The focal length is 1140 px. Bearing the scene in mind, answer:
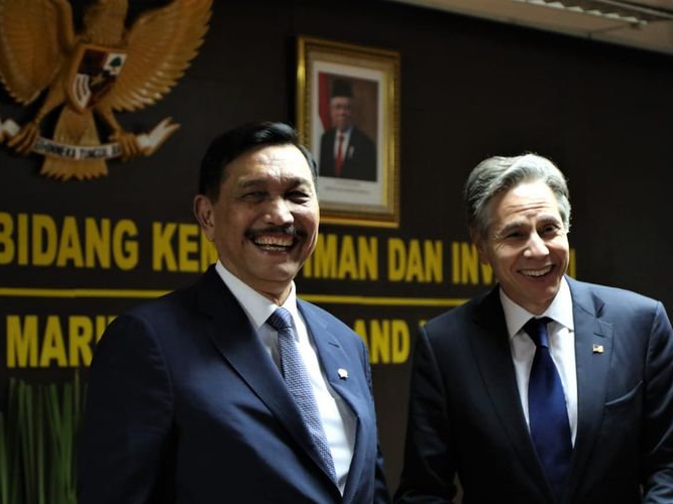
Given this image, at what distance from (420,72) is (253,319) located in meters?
3.46

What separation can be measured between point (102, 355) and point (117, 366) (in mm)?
48

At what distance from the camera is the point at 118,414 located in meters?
1.98

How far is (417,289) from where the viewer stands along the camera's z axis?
5.43 metres

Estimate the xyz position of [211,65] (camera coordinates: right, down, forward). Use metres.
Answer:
(-0.52, -0.78, 4.74)

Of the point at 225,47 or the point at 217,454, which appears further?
the point at 225,47

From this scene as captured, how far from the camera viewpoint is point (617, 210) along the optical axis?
6.27 meters

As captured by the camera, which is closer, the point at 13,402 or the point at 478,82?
the point at 13,402

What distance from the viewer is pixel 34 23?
4.17 m

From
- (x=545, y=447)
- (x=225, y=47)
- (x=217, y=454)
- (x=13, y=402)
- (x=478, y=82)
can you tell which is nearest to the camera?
(x=217, y=454)

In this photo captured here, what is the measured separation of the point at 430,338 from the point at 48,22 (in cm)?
230

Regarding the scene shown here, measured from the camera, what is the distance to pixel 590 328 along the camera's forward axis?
252 cm

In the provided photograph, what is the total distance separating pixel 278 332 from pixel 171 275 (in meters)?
2.42

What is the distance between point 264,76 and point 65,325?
1.43 m

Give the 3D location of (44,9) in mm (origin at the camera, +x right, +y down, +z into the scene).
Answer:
(-1075, -894, 4174)

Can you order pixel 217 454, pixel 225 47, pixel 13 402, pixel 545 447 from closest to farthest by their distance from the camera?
pixel 217 454
pixel 545 447
pixel 13 402
pixel 225 47

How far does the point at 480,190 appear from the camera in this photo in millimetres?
2550

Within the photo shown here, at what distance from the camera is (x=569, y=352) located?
8.23 feet

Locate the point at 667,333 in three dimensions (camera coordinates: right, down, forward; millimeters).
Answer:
(737, 181, 2534)

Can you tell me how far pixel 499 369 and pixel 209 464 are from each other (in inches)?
30.9

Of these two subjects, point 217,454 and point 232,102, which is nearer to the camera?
point 217,454

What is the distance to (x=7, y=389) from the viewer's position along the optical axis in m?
4.07

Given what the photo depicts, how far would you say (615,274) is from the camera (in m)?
6.25
